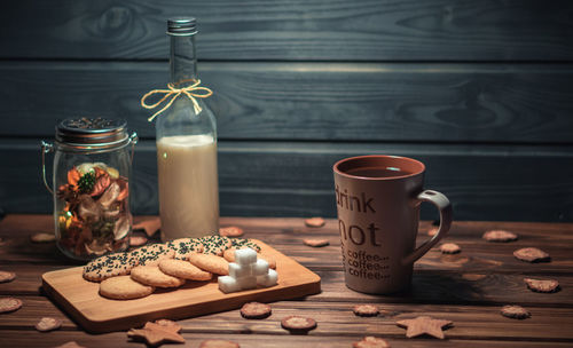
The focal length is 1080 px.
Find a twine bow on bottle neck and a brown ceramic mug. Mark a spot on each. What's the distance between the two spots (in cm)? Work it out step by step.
Twine bow on bottle neck: at (175, 95), depth: about 108.7 cm
Brown ceramic mug: at (383, 220), depth: about 95.2 cm
Offset across the image: about 22.9 cm
Depth offset = 108.7 - 95.2 = 13.5 cm
Distance = sqrt(offset across the image^2 + depth offset^2) = sqrt(22.9^2 + 13.5^2) = 26.6 cm
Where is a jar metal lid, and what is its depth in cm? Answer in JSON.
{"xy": [92, 133], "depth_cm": 103.9}
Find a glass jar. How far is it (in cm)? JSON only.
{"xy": [91, 186], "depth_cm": 103.9}
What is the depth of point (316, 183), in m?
1.25
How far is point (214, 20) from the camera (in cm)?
119.7
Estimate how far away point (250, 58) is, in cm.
120.4
